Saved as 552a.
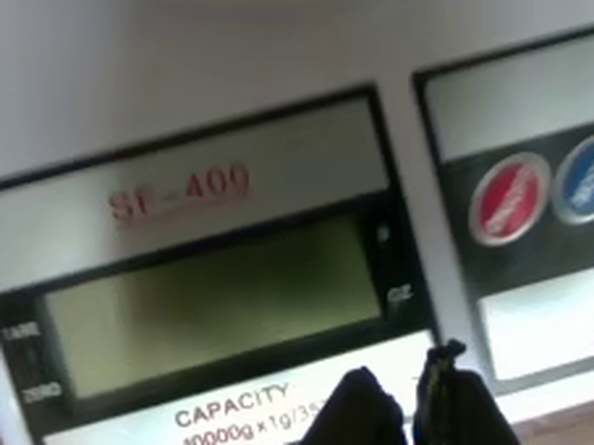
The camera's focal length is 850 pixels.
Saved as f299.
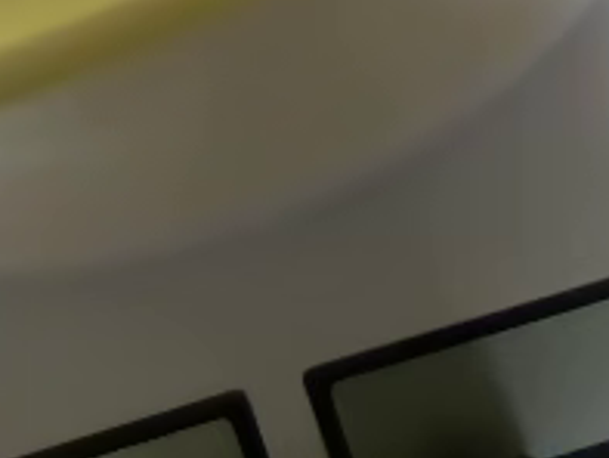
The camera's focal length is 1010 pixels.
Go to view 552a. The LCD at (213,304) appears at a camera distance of 142 millimetres.
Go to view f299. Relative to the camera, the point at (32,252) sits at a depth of 93 millimetres.
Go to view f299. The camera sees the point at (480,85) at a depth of 88 millimetres.
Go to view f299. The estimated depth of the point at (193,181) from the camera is 90 millimetres.
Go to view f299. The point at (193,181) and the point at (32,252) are 16 millimetres apart.
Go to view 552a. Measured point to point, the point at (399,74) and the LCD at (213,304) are 47 millimetres apart.
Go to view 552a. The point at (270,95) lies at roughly 134 millimetres from the camera.
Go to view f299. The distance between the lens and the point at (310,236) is 92 millimetres.
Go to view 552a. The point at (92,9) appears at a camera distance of 134 millimetres.
